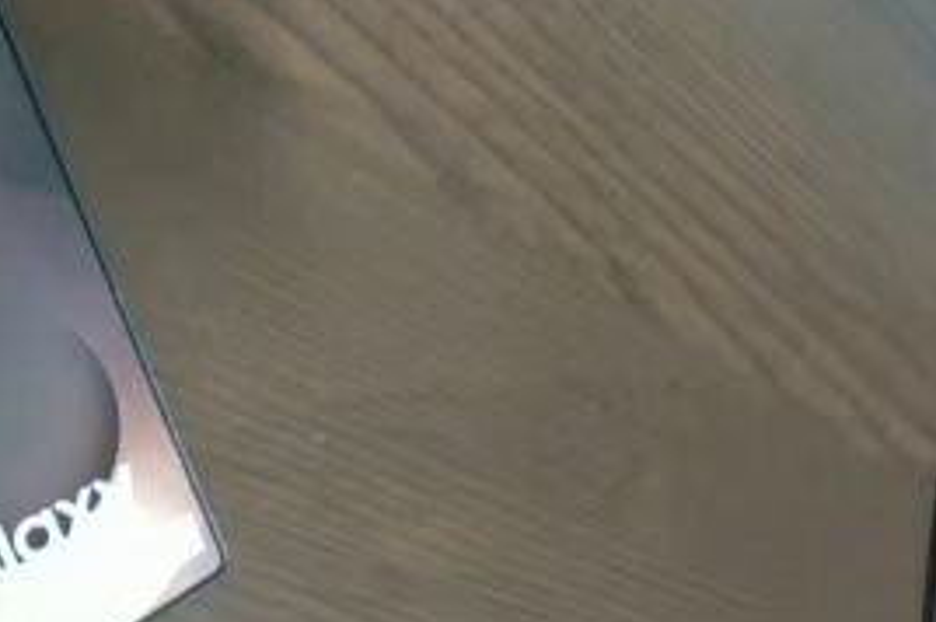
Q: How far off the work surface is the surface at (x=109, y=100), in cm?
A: It's 0.0 centimeters up.
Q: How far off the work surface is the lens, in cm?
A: The camera is at 26.1 centimeters.
